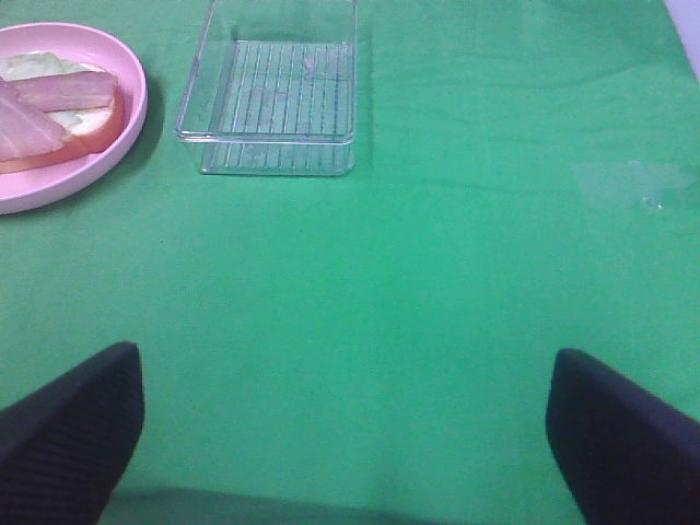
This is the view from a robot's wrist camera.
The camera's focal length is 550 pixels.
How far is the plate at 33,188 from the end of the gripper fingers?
The Euclidean distance from the gripper fingertips to the plate at 33,188 is 35 cm.
